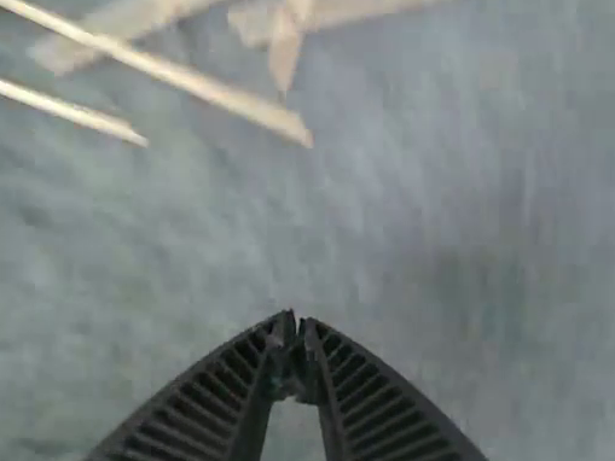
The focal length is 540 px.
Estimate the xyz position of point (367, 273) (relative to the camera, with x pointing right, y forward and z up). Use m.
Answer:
(0.029, 0.259, -0.021)

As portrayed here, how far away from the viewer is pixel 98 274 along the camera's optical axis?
245 mm

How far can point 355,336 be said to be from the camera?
10.06 inches

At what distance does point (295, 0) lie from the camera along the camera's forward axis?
0.270 m

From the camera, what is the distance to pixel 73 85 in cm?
25.1

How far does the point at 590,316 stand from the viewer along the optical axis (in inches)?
10.62

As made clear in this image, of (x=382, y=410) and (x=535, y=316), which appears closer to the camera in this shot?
(x=382, y=410)

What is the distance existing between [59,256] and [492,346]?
0.671 ft

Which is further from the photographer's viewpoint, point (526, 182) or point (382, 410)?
point (526, 182)

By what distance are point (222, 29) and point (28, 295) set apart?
14.8 centimetres

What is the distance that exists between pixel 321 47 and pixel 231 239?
0.103 m

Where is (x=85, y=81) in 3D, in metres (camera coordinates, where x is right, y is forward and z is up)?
(-0.099, 0.252, 0.067)

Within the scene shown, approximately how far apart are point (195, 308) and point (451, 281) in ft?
0.402

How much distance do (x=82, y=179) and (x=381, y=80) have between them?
146mm

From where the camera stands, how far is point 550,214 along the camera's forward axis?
0.892 ft

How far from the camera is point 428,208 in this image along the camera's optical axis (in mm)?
265

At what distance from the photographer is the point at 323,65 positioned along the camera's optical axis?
267 millimetres

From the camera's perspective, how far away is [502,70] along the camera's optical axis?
0.912ft

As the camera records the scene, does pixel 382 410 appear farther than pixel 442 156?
No

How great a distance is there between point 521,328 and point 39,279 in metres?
0.225

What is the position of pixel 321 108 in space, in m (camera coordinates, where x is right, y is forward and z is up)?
(0.007, 0.264, 0.059)
